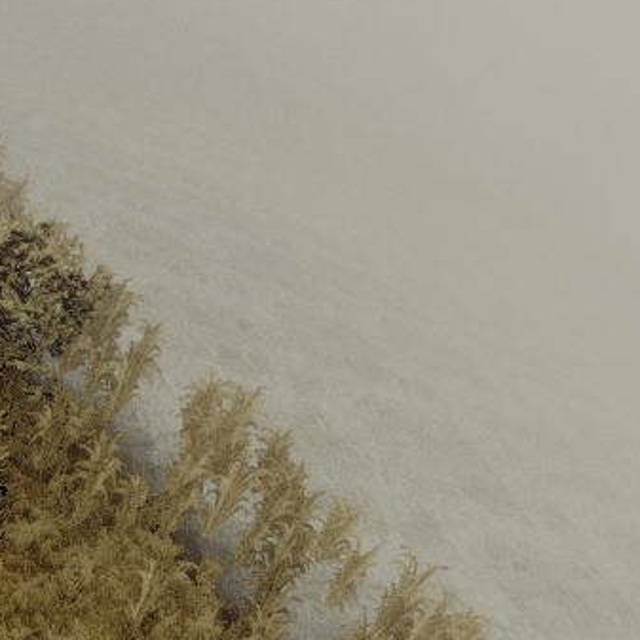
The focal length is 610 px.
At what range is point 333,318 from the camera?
2249 centimetres

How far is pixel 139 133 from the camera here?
113 ft

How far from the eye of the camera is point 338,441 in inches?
614

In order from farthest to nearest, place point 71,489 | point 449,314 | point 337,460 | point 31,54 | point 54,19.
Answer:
point 54,19 > point 31,54 > point 449,314 > point 337,460 > point 71,489

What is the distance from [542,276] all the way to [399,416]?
3398cm

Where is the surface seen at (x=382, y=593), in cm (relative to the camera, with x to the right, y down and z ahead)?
(106, 505, 1180)

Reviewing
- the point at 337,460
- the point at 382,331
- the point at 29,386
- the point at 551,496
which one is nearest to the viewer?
the point at 29,386

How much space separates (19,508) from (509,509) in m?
12.4

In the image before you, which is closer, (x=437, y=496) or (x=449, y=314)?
(x=437, y=496)

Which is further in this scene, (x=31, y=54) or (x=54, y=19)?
(x=54, y=19)

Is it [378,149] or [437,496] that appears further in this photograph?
[378,149]

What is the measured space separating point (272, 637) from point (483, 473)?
1112 centimetres

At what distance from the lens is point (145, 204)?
78.8ft

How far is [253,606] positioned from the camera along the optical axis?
876 centimetres

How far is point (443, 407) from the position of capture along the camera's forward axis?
20.3m

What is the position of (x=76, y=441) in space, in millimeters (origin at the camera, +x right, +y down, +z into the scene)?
(-3922, 1964, 9290)
